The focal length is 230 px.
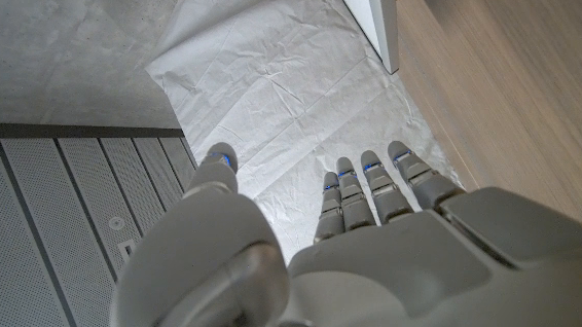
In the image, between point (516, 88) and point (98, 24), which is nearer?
point (516, 88)

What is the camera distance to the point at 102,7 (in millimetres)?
969

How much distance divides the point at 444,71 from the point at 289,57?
57.2 cm

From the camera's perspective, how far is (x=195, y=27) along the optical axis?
986 millimetres

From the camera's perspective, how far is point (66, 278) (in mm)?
1049

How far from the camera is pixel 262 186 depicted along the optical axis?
0.877 meters

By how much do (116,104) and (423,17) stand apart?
1.693 metres

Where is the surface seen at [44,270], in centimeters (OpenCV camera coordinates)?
(-105.1, 42.5, 100.9)

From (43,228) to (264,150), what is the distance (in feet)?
3.578

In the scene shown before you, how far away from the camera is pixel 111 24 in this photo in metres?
1.039

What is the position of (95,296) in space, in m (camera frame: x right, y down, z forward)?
(-0.916, 0.576, 1.092)

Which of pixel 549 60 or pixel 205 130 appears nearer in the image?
pixel 549 60

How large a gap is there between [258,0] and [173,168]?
4.565 ft

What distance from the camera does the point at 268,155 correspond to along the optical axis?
2.825 feet

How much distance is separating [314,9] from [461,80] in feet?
2.008

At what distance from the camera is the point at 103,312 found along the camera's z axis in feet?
3.565

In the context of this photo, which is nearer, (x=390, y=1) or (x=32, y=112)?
(x=390, y=1)

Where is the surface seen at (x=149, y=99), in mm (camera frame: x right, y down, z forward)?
(-931, -387, 1561)

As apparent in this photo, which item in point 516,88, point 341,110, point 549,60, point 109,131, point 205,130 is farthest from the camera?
point 109,131

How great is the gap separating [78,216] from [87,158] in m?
0.337

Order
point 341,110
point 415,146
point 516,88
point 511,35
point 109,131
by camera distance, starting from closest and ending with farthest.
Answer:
point 511,35 < point 516,88 < point 415,146 < point 341,110 < point 109,131

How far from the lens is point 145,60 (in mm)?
1288

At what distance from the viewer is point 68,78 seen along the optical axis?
3.740 feet
